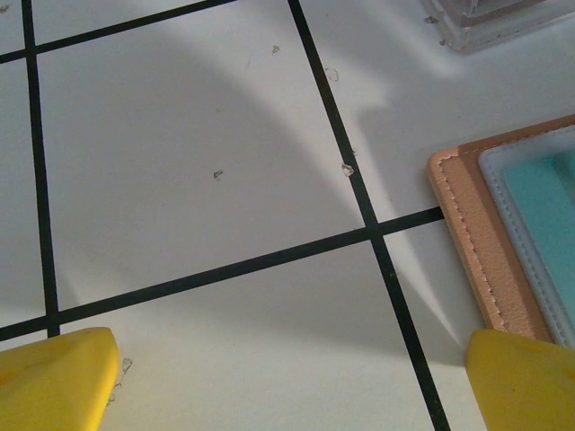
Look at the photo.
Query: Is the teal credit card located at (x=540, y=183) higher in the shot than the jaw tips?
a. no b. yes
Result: b
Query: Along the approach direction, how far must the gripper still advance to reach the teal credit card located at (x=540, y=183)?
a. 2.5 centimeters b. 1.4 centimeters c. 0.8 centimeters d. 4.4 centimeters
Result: a
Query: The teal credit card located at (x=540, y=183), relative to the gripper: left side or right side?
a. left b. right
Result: b
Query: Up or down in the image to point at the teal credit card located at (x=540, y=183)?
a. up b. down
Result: a
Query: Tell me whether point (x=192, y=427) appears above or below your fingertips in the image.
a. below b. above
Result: a
